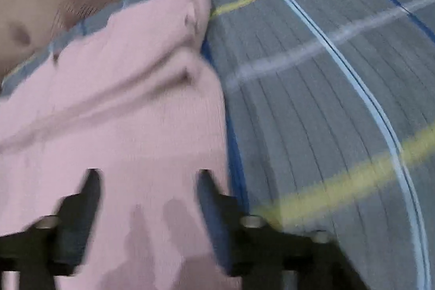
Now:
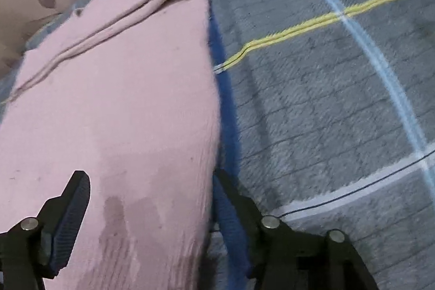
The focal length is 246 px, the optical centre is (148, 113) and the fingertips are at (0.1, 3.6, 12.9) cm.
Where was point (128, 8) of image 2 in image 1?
[115, 82]
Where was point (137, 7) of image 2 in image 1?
[125, 85]
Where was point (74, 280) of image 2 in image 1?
out of view
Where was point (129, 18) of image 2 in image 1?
[115, 101]
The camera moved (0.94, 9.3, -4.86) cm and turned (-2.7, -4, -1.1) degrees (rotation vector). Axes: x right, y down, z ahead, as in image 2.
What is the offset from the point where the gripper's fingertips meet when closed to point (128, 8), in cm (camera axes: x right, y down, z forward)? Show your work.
Match in image 1: (115, 82)
Lens distortion: too large to triangulate
Depth: about 29.5 cm
Right of the camera: about -2.5 cm
Down from the camera: about -13.6 cm
Offset = (right, down, depth) - fingertips = (-2.5, -13.6, 29.5) - (0.1, 3.6, 12.9) = (-2.6, -17.2, 16.6) cm
Is that point where the fingertips would close? no
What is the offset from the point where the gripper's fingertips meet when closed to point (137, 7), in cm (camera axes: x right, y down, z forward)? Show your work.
Match in image 1: (125, 85)
Lens distortion: too large to triangulate
Depth: about 28.8 cm
Right of the camera: about -1.4 cm
Down from the camera: about -13.3 cm
Offset = (right, down, depth) - fingertips = (-1.4, -13.3, 28.8) - (0.1, 3.6, 12.9) = (-1.5, -16.9, 15.9) cm
Is that point where the fingertips would close? no
